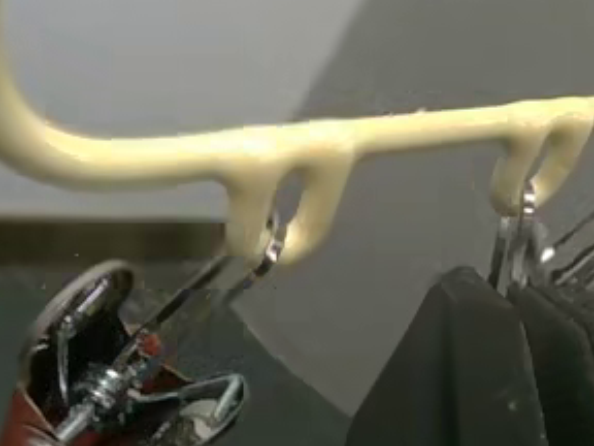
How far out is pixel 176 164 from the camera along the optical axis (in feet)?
0.273

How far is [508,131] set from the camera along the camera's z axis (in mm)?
99

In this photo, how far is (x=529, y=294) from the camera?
8.6 centimetres

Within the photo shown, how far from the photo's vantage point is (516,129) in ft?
0.323

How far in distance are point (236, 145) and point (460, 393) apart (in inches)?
1.36

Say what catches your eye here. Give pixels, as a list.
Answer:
- outermost clip (120, 383)

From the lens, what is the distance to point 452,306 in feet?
0.257

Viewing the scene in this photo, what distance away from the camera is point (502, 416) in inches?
2.58

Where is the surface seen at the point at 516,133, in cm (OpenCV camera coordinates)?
(2.7, -1.1, 9.9)

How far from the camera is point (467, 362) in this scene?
7.0cm

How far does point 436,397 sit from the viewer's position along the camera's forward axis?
0.229ft

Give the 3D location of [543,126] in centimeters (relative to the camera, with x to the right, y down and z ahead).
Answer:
(3.1, -1.2, 10.0)
